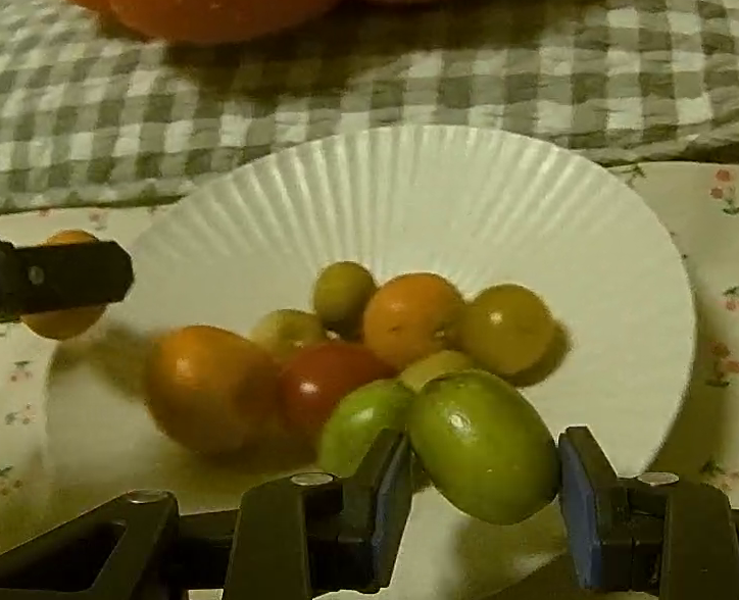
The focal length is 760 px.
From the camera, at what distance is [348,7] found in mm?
382

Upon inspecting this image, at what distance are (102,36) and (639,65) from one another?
1.011ft

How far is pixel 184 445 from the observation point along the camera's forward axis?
0.229m

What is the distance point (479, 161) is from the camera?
29.2 cm

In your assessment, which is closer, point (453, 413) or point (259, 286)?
point (453, 413)

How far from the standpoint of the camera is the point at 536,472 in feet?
0.432

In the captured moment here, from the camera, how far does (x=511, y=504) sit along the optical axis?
0.132m

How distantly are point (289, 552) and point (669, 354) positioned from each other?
0.495 feet

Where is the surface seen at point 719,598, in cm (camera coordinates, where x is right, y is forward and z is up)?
(3.3, 6.5, -3.0)

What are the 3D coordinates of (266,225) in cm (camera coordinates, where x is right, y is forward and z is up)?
(-4.2, 30.8, 3.0)

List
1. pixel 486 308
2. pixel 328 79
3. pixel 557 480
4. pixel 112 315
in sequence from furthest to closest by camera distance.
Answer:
1. pixel 328 79
2. pixel 112 315
3. pixel 486 308
4. pixel 557 480

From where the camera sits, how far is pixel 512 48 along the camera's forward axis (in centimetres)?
34.0

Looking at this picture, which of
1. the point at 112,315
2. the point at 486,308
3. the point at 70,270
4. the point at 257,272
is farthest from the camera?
the point at 257,272

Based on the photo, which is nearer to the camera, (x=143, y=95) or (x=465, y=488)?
(x=465, y=488)

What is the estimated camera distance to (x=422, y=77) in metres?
0.346

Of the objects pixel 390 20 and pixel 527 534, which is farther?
pixel 390 20

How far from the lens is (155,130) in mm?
377

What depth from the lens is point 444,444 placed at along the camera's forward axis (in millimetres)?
136

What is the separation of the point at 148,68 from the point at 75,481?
25.2 cm

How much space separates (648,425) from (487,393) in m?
0.070

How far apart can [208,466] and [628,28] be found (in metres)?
0.271

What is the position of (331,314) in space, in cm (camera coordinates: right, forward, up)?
(-1.4, 26.8, -0.5)

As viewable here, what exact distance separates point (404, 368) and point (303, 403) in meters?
0.034
